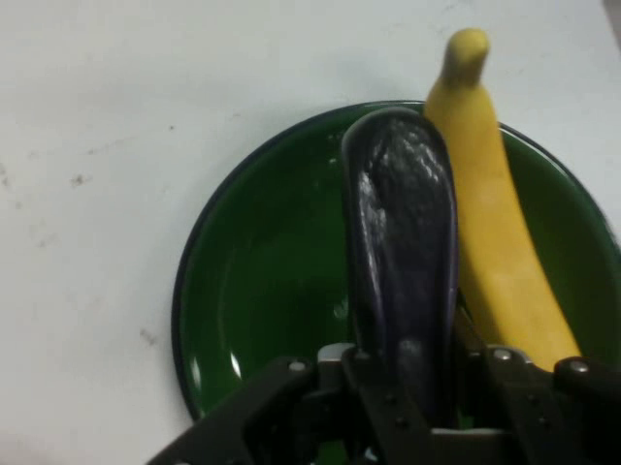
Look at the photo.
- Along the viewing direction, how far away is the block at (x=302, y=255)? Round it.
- Not in this picture.
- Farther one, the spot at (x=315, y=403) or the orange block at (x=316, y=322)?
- Not visible.
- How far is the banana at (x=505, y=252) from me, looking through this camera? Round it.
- About 28cm.
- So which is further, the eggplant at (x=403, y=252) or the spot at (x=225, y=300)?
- The spot at (x=225, y=300).
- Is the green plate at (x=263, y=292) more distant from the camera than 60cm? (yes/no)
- No.
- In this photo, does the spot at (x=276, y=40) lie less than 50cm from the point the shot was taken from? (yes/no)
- Yes.
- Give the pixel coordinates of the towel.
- Not visible.
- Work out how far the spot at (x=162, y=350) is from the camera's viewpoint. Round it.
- About 32cm.
